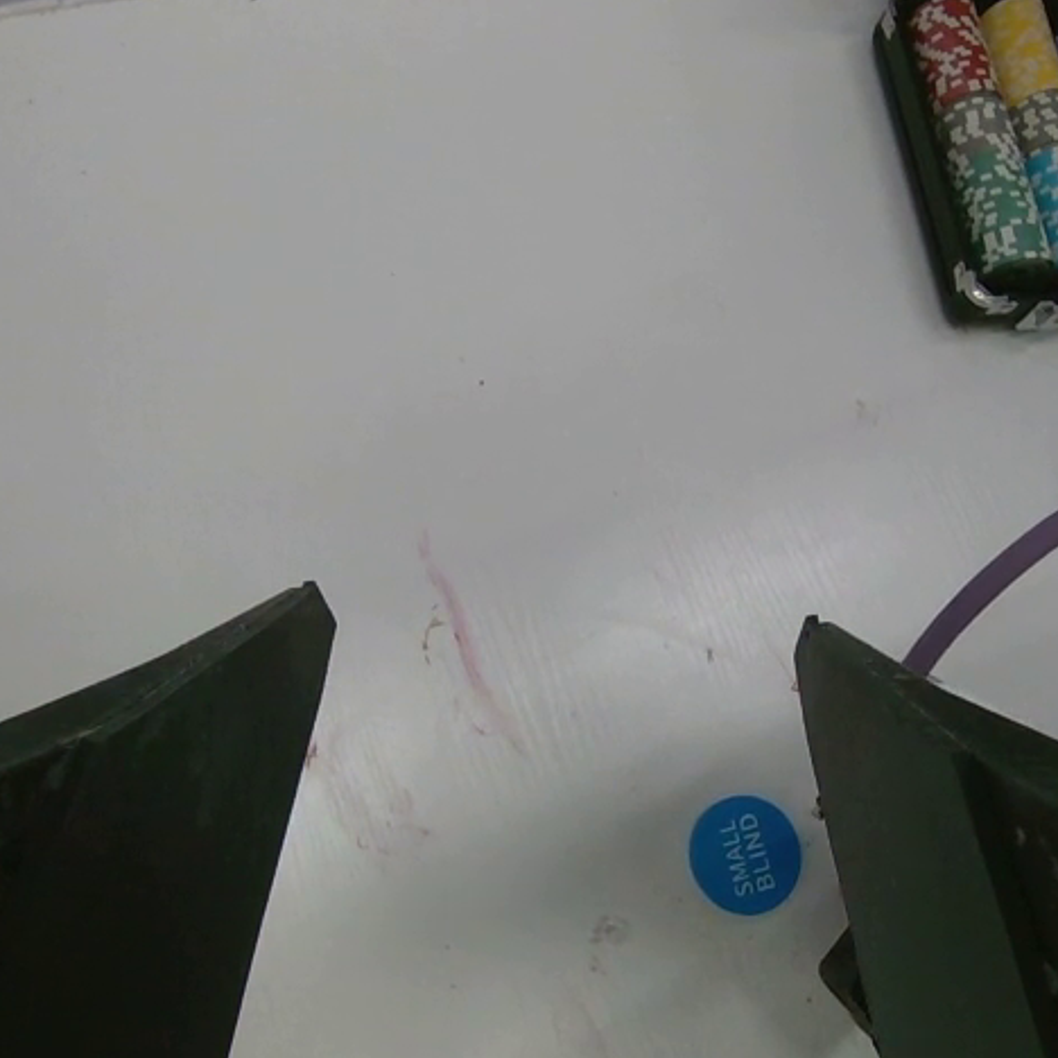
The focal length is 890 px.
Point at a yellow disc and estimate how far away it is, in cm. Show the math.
Position in the image: (1016, 23)
Edges: (992, 58), (1053, 38)
Apparent size = √((1053 − 992)² + (58 − 38)²) = 64 px
True size ≈ 3.4 cm
Distance from the camera = focal length × true size / apparent size = 890 × 3.4 / 64 = 47.3 cm
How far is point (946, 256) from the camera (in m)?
0.476
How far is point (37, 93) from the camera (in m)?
0.452
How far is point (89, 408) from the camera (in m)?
0.409
